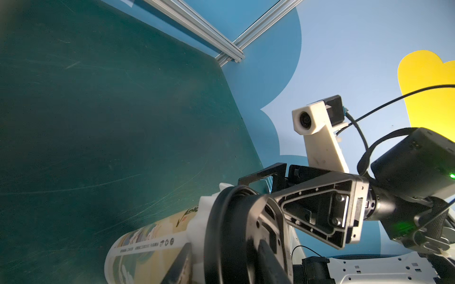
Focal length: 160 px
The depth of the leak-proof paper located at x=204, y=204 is 10.5 cm.
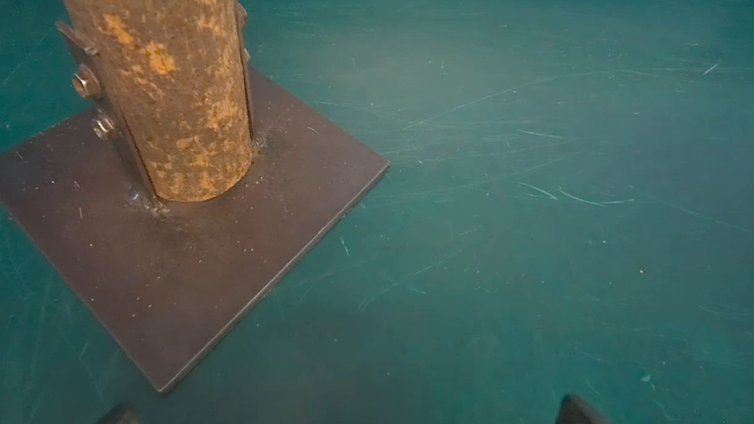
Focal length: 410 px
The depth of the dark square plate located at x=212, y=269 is 17.4 cm.
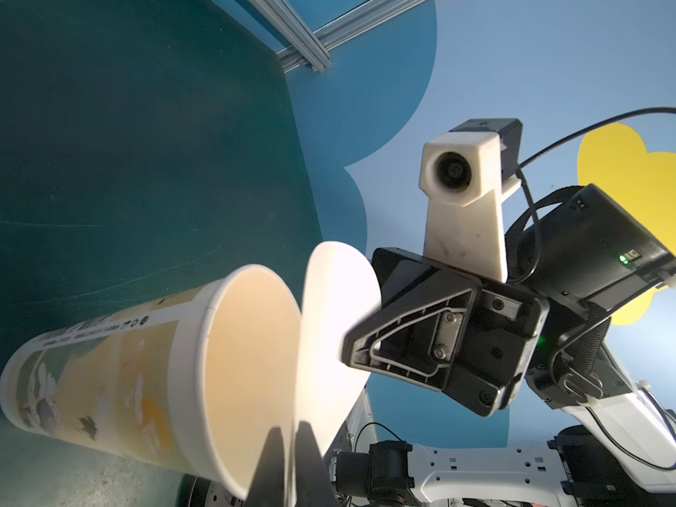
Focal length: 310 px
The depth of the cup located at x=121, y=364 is 12.4 cm.
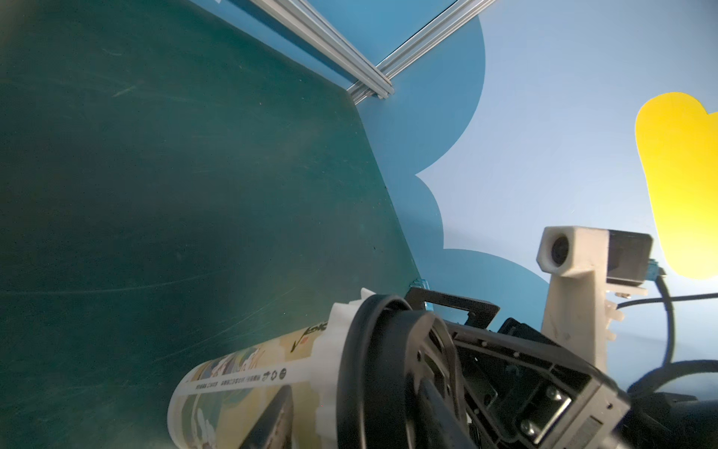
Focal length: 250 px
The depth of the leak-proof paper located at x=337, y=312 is 11.4 cm.
